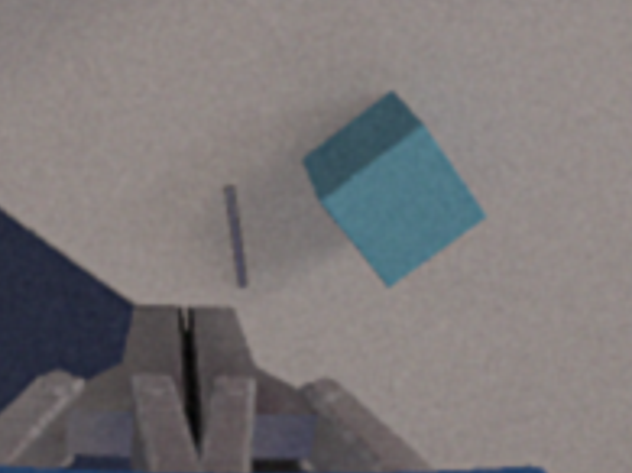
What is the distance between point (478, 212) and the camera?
9.82 inches

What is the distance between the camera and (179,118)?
0.26m

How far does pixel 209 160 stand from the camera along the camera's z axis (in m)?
0.27

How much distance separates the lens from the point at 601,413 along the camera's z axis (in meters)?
0.34

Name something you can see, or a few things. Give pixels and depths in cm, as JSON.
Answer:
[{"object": "block", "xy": [390, 189], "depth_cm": 24.2}]

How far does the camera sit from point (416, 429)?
33.2 centimetres
